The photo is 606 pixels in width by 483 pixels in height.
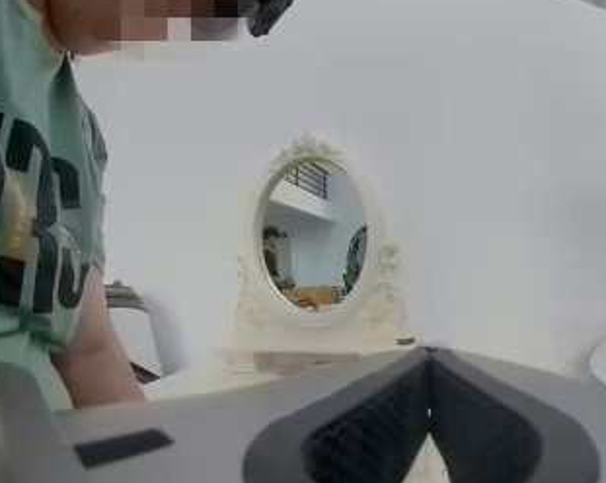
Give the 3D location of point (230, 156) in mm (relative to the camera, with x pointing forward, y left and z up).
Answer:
(1308, 321, 353)

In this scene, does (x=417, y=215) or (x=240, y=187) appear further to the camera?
(x=240, y=187)

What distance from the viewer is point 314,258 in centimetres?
115.3

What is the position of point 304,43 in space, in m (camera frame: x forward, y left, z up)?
(1.215, 0.053, 0.884)

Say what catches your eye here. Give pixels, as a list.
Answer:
- oval mirror (314, 228)

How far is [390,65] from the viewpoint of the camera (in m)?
1.036

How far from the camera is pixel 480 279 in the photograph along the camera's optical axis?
0.855 m

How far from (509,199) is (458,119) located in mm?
360

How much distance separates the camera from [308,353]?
1.051 meters

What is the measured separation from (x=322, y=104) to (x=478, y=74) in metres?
0.646

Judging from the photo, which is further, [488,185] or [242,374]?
[242,374]

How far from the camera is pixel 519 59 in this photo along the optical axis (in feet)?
2.659

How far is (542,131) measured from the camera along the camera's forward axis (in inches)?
30.31

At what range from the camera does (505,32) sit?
0.836 meters

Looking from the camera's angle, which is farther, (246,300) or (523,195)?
(246,300)

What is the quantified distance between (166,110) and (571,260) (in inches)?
77.84

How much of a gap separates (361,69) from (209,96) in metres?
0.757

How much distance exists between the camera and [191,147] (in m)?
1.415
